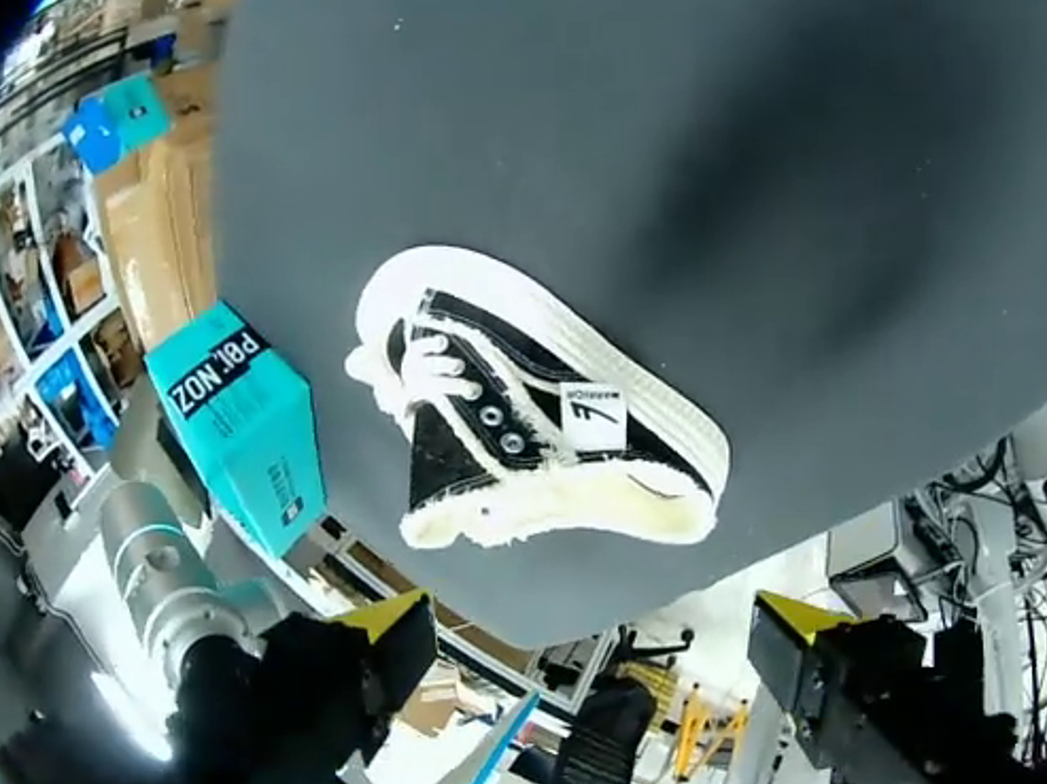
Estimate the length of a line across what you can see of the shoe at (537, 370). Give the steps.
Physical size ≈ 14.6 cm
Endpoints: (536, 283), (540, 532)
Size in pixels = √((540 - 536)² + (532 - 283)²) = 249 px
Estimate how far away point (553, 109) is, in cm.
17.9
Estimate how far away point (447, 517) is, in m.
0.217
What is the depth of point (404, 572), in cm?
74.1
